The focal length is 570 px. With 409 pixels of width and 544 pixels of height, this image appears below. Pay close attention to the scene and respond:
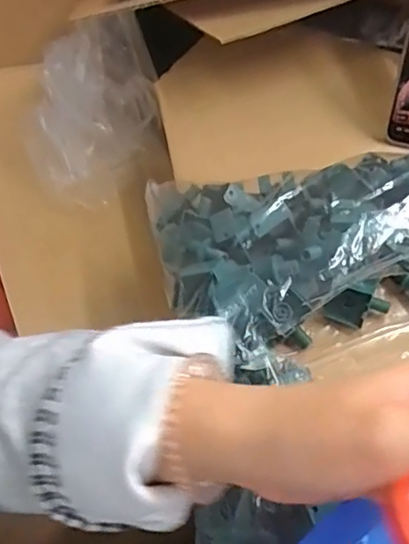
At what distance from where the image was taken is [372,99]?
0.565 m

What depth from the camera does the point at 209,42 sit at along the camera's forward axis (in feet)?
1.897

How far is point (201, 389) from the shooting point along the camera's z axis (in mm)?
234

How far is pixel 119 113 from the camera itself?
60.8 centimetres

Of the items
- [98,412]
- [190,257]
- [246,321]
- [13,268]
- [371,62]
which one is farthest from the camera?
[371,62]

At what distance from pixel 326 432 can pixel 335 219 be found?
0.204m

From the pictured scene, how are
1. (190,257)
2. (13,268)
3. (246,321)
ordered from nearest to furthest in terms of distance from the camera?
1. (246,321)
2. (190,257)
3. (13,268)

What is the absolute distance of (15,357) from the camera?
11.29 inches

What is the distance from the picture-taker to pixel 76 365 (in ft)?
0.867

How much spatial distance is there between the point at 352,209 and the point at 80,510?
9.46 inches

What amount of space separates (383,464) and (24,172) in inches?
17.55

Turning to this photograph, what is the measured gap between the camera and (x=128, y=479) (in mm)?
231

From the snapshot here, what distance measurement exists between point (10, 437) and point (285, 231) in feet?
0.690

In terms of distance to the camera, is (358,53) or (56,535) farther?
(358,53)

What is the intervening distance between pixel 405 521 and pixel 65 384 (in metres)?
0.155

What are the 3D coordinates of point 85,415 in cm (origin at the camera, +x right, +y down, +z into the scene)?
(-5.2, 6.3, 25.0)

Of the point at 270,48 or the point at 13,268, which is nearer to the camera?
the point at 13,268

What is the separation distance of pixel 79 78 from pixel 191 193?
215 millimetres

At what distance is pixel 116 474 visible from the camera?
232 mm

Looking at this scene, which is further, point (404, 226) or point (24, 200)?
point (24, 200)

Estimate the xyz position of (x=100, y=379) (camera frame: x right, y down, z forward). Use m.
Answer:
(-0.046, 0.048, 0.254)

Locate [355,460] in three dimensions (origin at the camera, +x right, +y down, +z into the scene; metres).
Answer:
(0.050, 0.062, 0.182)

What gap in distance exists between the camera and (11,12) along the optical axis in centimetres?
74.1
